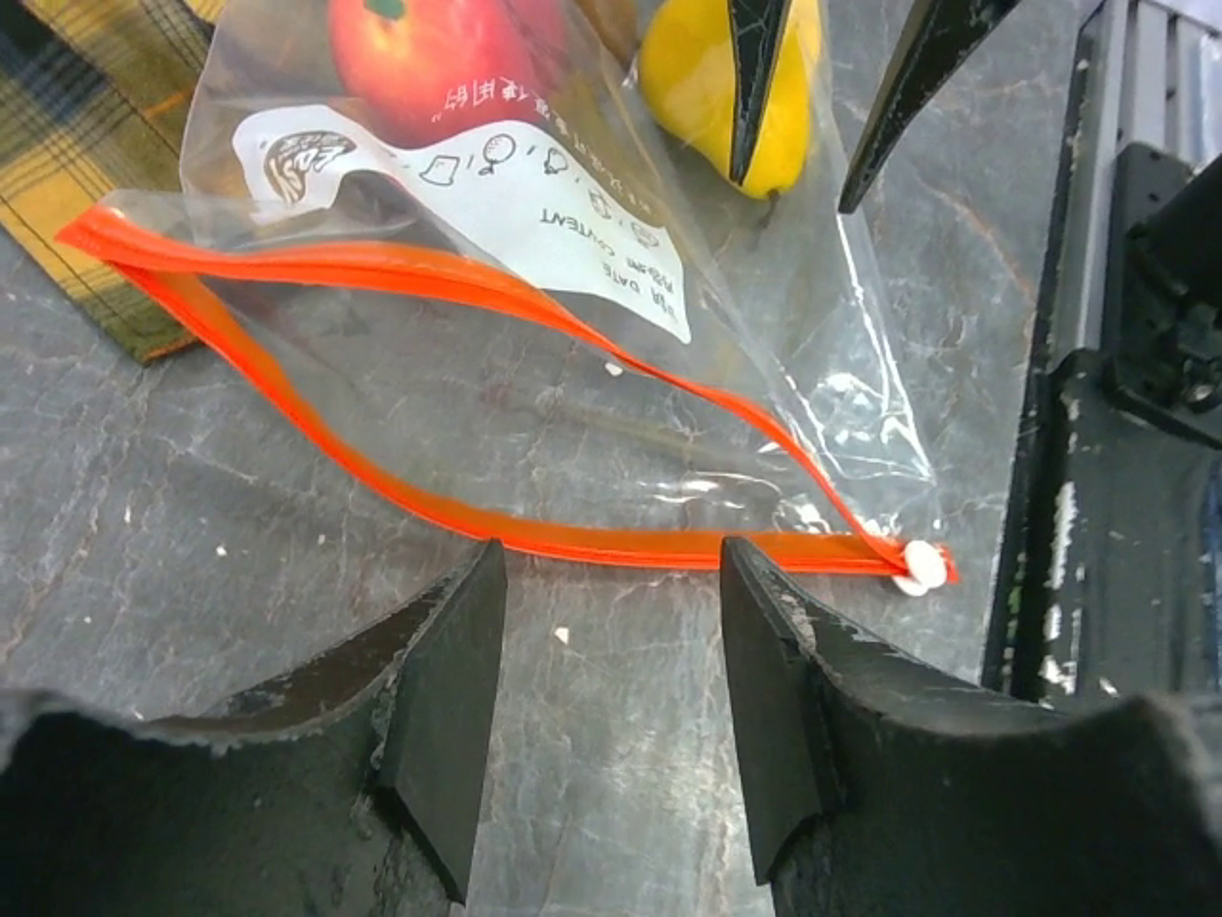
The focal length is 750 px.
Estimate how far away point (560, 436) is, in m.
0.245
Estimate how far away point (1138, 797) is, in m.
0.034
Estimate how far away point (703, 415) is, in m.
0.261
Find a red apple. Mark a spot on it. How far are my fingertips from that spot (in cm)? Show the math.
Where the fingertips would meet: at (610, 553), depth: about 14.9 cm
Red apple: at (440, 67), depth: about 22.8 cm
Ahead = object depth - fingertip depth = 22.8 - 14.9 = 7.9 cm
Right of the fingertips: about -5.4 cm
Down from the fingertips: about -13.9 cm
Straight-line distance = sqrt(ahead^2 + right^2 + down^2) = sqrt(7.9^2 + (-5.4)^2 + (-13.9)^2) = 16.9 cm
